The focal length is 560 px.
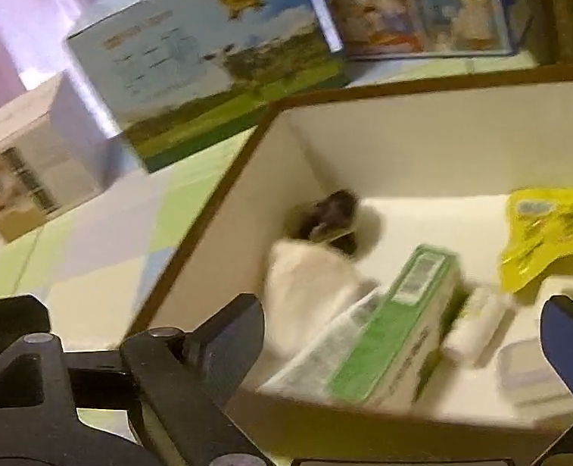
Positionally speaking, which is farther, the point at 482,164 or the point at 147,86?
the point at 147,86

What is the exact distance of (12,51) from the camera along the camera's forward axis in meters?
1.59

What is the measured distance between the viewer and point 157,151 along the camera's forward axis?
0.68m

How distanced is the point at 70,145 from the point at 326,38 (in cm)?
34.4

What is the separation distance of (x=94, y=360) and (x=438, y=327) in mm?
286

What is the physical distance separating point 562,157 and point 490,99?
7.3 centimetres

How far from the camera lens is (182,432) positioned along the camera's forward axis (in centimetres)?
7.1

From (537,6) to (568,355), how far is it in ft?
2.04

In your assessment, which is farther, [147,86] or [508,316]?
[147,86]

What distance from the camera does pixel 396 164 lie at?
453mm

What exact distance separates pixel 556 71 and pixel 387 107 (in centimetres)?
12.9

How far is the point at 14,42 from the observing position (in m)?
1.57

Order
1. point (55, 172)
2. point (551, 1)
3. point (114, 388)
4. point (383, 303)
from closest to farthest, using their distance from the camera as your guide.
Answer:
point (114, 388)
point (383, 303)
point (551, 1)
point (55, 172)

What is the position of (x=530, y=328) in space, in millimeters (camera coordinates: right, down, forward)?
(159, 66, 347)

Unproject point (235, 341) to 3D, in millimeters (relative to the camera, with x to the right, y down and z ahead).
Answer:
(-11, 22, 116)

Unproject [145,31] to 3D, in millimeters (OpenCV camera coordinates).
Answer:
(-160, -212, 579)

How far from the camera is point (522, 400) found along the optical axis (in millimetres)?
283

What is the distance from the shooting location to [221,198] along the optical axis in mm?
403

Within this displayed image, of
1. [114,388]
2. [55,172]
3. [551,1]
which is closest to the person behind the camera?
[114,388]

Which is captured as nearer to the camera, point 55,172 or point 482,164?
point 482,164

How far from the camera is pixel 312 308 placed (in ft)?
1.32

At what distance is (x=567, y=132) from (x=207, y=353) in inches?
13.57

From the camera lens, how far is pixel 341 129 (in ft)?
1.47
